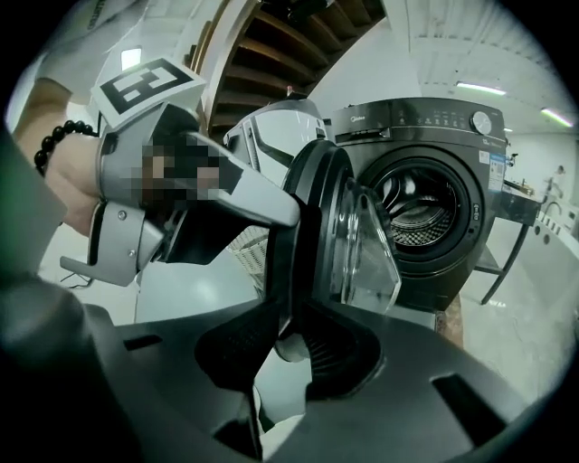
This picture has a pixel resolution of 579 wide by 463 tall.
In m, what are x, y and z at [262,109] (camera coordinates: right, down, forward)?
(-0.161, -0.687, 0.622)

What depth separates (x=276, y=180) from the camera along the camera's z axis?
0.768m

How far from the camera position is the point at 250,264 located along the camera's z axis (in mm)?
555

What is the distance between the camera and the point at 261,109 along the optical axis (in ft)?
2.053

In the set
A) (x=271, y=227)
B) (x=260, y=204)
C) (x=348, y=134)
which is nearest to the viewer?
(x=260, y=204)

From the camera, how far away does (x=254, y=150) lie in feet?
2.447

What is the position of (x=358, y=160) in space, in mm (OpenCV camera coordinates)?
(236, -242, 417)

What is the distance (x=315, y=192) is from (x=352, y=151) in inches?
16.15

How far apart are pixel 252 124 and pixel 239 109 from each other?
37.76 inches

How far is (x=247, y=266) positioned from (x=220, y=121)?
1555 mm

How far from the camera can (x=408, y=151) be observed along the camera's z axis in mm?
298

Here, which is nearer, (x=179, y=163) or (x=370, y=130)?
(x=179, y=163)

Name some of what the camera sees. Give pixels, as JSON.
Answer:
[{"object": "drum", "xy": [425, 216]}, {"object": "washing machine", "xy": [434, 118]}]

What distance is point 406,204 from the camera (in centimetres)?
68.4

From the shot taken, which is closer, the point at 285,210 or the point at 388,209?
the point at 285,210

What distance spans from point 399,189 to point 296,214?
0.885 metres

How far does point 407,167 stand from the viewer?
0.326 m

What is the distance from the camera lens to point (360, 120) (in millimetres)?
341
